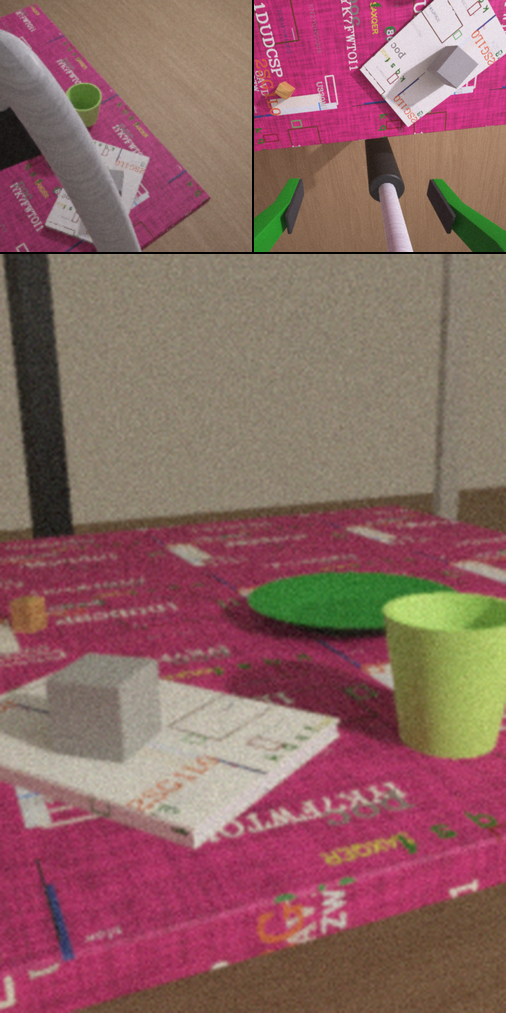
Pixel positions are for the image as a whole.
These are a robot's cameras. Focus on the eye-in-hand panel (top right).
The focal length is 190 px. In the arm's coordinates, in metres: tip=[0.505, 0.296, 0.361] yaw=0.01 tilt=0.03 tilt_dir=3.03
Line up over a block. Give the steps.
Block: pixel (284, 90)
Going straight down, the gripper lands at: (359, 90)
Gap right in the picture ≈ -0.149 m
Gap up in the picture ≈ 0.003 m
Picture right, in the arm's axes = (cos(yaw), sin(yaw)) = (cos(0.01), sin(0.01)) = (1.000, 0.010)
Picture up, in the arm's axes = (-sin(yaw), cos(yaw)) = (-0.010, 1.000)
Move = gap right × picture right + gap up × picture up = -0.149 × (1.000, 0.010) + 0.003 × (-0.010, 1.000) = (-0.149, 0.002) m
Goal = tip + move = (0.505, 0.296) + (-0.149, 0.002) = (0.356, 0.298) m
Length of the move = √((-0.149)² + 0.002²) = 0.149 m
Lined up already (within 0.02 m)? 0.149 ≥ 0.02, so no
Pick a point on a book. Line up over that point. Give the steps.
Book: pixel (424, 45)
Going straight down, the gripper lands at: (359, 90)
Gap right in the picture ≈ 0.119 m
Gap up in the picture ≈ 0.088 m
Picture right, in the arm's axes = (cos(yaw), sin(yaw)) = (cos(0.01), sin(0.01)) = (1.000, 0.010)
Picture up, in the arm's axes = (-sin(yaw), cos(yaw)) = (-0.010, 1.000)
Move = gap right × picture right + gap up × picture up = 0.119 × (1.000, 0.010) + 0.088 × (-0.010, 1.000) = (0.118, 0.089) m
Goal = tip + move = (0.505, 0.296) + (0.118, 0.089) = (0.623, 0.385) m
Length of the move = √(0.118² + 0.089²) = 0.148 m
Lined up already (within 0.02 m)? 0.148 ≥ 0.02, so no
